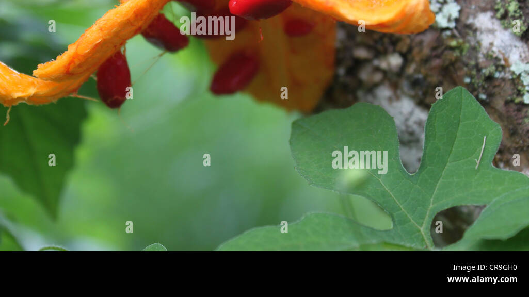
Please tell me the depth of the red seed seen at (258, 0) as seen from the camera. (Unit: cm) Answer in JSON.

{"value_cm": 15}

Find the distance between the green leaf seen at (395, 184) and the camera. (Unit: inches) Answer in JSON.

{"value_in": 6}

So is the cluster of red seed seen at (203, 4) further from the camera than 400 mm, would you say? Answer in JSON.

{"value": false}

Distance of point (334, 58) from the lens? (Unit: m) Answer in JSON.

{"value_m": 0.20}

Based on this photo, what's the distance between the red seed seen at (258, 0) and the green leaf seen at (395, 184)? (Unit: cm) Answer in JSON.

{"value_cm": 4}

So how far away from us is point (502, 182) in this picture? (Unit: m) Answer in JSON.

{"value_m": 0.15}

